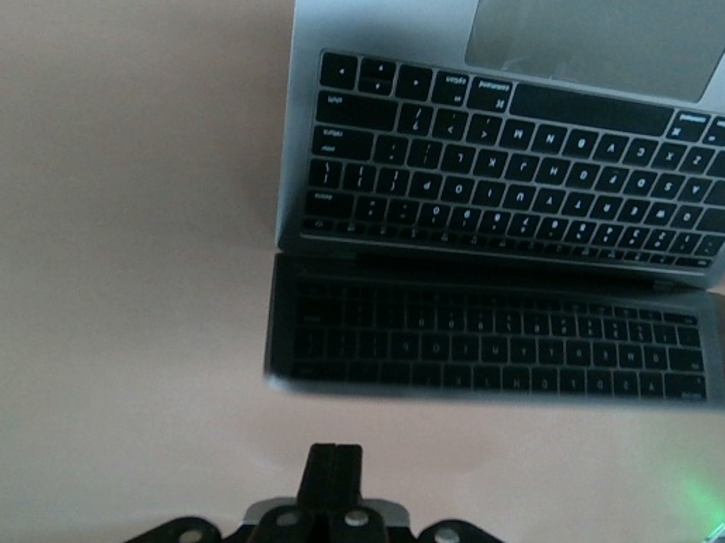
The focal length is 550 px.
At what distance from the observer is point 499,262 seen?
1.119 ft

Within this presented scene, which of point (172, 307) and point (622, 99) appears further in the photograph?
point (172, 307)

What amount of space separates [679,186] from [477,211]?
12.3 cm

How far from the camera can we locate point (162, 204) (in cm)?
30.4

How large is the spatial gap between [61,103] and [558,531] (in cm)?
56.9

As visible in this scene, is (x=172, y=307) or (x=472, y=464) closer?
(x=172, y=307)

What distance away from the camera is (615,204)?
1.061 ft

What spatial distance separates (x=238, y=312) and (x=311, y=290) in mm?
65

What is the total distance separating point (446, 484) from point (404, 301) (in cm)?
24.2

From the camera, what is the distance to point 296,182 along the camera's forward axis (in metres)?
0.298

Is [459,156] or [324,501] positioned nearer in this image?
[324,501]

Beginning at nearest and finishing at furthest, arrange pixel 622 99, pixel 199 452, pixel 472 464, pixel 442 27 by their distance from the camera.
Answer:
1. pixel 442 27
2. pixel 622 99
3. pixel 199 452
4. pixel 472 464

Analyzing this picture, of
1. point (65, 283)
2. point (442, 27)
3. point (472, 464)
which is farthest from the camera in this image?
point (472, 464)

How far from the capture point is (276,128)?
285 millimetres

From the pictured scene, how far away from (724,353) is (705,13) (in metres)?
0.207

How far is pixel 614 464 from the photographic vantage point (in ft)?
1.614

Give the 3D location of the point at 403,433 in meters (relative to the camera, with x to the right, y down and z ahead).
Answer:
(0.033, 0.130, 0.437)

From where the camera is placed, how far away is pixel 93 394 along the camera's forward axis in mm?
382

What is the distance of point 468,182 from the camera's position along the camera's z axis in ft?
1.002

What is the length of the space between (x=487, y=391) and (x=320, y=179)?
148 millimetres

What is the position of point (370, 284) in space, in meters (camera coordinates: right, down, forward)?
(0.005, 0.008, 0.325)

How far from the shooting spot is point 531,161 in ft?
0.988

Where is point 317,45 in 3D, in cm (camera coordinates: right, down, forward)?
(-2.1, -10.7, 25.8)
